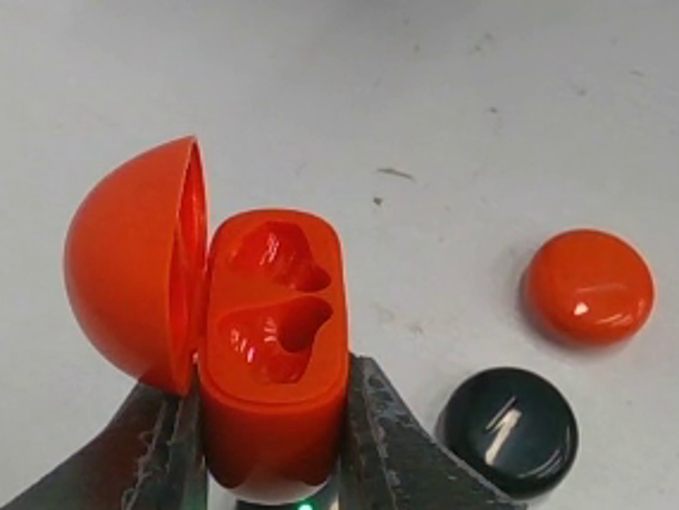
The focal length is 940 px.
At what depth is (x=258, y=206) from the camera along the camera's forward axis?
398 mm

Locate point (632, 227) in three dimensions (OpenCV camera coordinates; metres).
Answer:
(0.123, -0.011, 0.403)

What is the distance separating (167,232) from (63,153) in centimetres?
30.4

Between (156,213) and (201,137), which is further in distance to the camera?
(201,137)

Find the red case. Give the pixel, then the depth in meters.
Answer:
(272,322), 0.134 meters

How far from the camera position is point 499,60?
44.1 centimetres

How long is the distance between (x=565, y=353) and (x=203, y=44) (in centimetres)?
21.5

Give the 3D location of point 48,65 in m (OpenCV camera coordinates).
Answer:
(-0.135, -0.088, 0.426)

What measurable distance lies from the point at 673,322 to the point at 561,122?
10.3 centimetres

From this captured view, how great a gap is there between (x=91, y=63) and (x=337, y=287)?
32.5cm

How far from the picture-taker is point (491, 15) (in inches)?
17.88

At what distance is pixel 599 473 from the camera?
35.2 centimetres

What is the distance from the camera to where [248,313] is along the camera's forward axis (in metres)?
0.132

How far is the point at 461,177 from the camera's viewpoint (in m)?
0.410

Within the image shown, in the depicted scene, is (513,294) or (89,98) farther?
(89,98)

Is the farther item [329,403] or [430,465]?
[329,403]

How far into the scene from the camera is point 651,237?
40.2cm

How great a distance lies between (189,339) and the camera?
127 millimetres

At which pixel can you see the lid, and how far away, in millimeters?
(129, 268), 117 millimeters
